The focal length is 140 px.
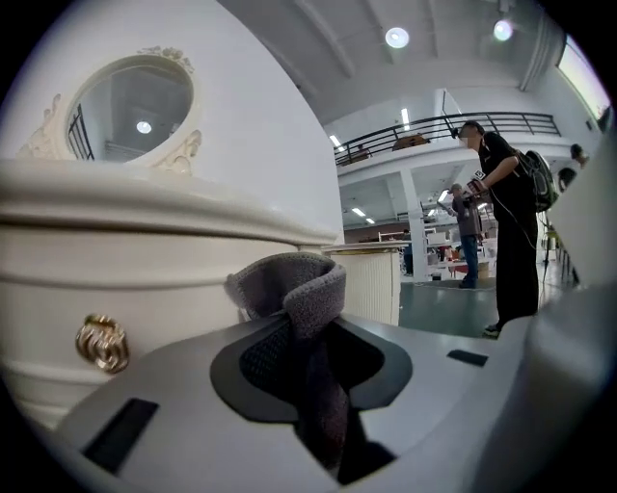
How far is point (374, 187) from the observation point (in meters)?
3.370

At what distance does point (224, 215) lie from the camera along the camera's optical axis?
8.6 centimetres

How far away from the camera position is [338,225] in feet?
4.696

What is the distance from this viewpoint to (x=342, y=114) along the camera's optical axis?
355.1cm

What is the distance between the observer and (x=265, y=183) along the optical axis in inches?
26.11

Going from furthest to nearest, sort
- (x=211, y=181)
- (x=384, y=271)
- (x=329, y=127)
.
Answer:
(x=329, y=127) → (x=384, y=271) → (x=211, y=181)

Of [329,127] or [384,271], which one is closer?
[384,271]

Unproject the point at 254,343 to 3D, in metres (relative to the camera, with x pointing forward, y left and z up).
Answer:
(0.061, 0.026, -0.049)

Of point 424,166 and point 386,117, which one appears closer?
point 424,166

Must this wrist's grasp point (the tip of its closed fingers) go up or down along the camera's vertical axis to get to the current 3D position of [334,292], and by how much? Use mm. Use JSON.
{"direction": "up", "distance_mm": 21}

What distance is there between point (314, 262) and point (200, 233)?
81 millimetres

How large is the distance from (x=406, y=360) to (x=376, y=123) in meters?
5.244

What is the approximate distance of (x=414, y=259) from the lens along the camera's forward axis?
252.4cm

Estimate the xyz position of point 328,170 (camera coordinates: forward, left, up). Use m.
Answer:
(1.381, -0.213, 0.745)

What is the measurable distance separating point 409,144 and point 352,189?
1746 millimetres

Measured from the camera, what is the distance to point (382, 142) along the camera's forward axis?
2989 mm

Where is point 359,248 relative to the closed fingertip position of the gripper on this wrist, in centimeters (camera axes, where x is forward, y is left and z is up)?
(52.9, -22.7, 3.1)

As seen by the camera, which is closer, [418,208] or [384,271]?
[384,271]

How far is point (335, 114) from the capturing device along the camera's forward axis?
3.595 meters

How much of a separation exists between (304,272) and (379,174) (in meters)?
3.503

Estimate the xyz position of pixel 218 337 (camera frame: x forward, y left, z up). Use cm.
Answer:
(6.4, 4.8, -5.1)

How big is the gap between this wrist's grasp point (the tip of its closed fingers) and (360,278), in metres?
0.624

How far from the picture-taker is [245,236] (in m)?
0.107

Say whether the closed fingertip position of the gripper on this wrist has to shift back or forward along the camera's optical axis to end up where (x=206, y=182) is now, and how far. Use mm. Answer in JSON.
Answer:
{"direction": "forward", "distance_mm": 317}

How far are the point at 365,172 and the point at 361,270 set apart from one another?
3117mm

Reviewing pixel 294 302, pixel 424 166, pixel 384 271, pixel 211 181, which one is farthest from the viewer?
pixel 424 166

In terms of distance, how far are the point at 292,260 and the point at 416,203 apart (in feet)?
10.707
